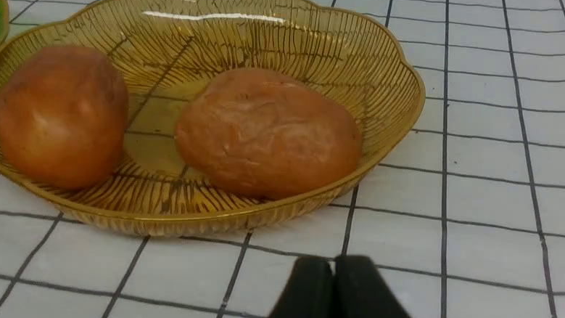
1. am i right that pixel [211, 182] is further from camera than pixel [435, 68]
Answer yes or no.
no
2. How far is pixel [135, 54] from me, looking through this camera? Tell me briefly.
18.2 inches from the camera.
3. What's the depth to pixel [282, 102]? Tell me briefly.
I'd say 12.5 inches.
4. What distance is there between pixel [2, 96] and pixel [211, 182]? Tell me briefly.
About 4.5 inches, straight-line.
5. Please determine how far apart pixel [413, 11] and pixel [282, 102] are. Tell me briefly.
Roughly 10.6 inches in a straight line.
